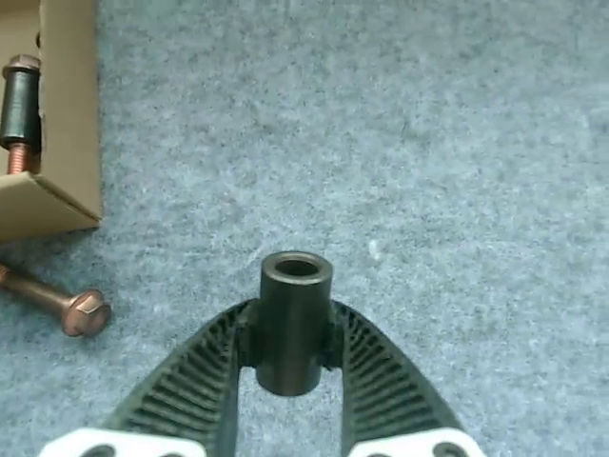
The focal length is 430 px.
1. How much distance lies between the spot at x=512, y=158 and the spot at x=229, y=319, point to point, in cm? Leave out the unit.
16.1
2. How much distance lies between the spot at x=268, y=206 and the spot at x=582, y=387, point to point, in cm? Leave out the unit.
15.4
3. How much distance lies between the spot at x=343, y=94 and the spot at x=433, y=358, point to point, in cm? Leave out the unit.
13.3
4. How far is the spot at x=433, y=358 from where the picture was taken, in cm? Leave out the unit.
18.0
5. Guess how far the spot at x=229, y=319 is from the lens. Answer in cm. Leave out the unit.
11.3
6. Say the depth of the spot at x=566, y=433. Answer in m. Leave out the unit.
0.171
